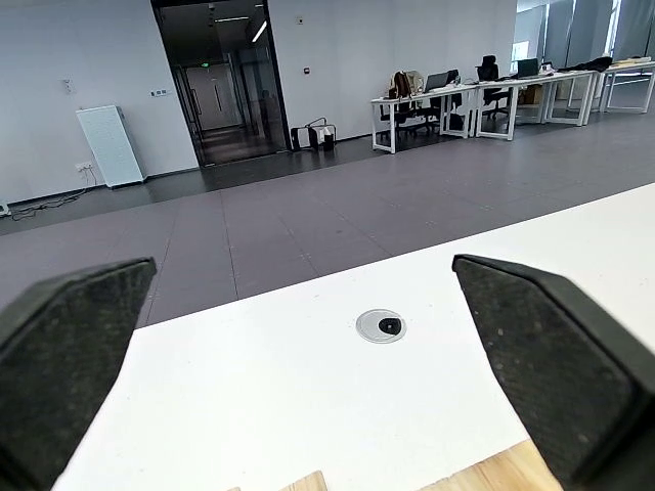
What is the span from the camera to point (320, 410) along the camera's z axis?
0.297 metres

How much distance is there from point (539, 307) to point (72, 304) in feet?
0.319

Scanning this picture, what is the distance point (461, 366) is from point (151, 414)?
0.321 m

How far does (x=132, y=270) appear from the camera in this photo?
0.087m

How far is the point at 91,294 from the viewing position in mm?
72

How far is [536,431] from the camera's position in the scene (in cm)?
6.7

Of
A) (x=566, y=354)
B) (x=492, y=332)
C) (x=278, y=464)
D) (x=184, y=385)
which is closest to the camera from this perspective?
(x=566, y=354)

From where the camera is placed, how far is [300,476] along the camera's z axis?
0.246 m

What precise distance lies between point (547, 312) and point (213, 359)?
1.247 feet

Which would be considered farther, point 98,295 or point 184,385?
point 184,385

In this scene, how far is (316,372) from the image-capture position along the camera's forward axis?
1.116 feet

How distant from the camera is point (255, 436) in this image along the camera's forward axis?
0.282m

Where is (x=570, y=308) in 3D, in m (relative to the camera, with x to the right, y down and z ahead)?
(0.046, 0.009, 0.058)

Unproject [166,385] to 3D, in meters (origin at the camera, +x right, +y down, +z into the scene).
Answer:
(-0.177, 0.142, 0.349)

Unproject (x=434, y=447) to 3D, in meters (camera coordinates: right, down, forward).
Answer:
(0.090, 0.154, 0.253)

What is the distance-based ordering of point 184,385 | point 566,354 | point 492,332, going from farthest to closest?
point 184,385 → point 492,332 → point 566,354

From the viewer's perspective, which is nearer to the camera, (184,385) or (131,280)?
(131,280)

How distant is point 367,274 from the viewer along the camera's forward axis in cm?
51.6

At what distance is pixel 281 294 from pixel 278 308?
0.128ft

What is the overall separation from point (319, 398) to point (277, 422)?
46 millimetres

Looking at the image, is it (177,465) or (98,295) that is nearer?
(98,295)

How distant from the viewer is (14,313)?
5.7 cm

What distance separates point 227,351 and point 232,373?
0.132 ft
